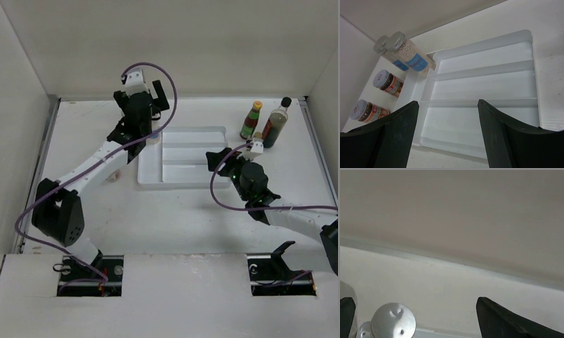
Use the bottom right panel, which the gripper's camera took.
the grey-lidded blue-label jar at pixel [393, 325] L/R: left
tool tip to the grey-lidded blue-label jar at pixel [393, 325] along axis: 5 centimetres
